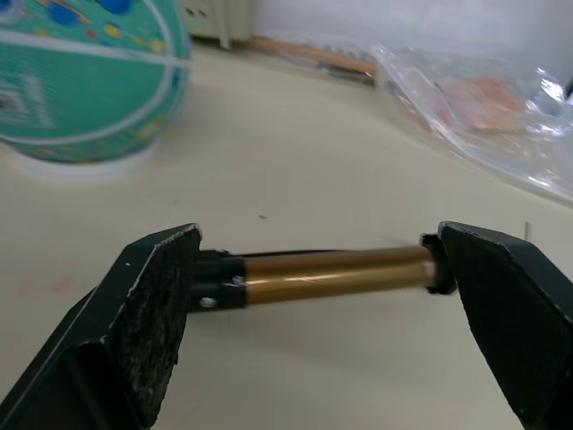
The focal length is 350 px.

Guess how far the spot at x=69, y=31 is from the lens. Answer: approximately 0.20 meters
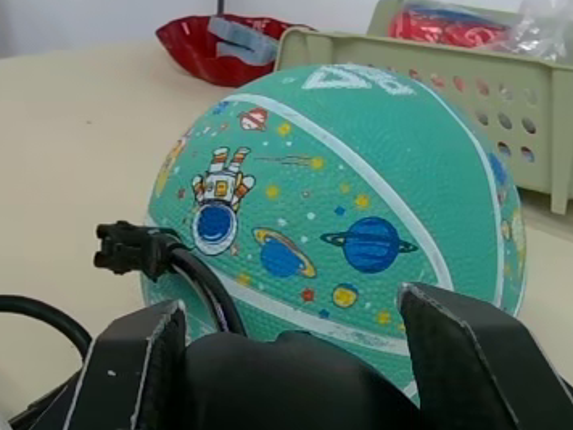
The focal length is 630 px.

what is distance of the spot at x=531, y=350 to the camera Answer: approximately 0.07 meters
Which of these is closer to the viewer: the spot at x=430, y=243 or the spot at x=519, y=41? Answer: the spot at x=430, y=243
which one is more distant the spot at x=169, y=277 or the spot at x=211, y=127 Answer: the spot at x=211, y=127
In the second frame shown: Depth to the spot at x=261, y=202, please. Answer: approximately 0.22 meters
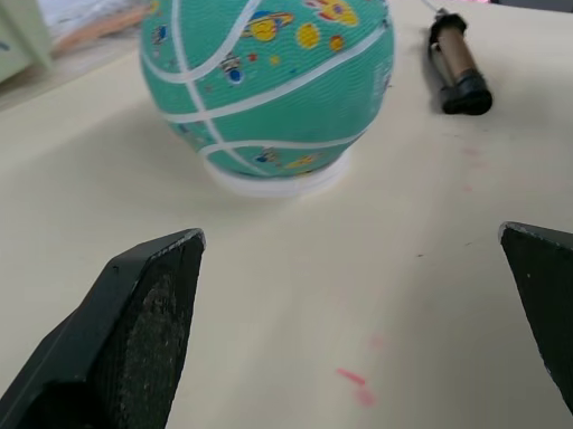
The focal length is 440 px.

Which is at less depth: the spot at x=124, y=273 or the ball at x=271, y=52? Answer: the spot at x=124, y=273
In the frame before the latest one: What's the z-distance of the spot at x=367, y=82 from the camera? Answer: approximately 0.25 meters
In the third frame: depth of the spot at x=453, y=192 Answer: approximately 0.31 meters
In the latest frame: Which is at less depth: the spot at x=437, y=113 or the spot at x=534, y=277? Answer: the spot at x=534, y=277
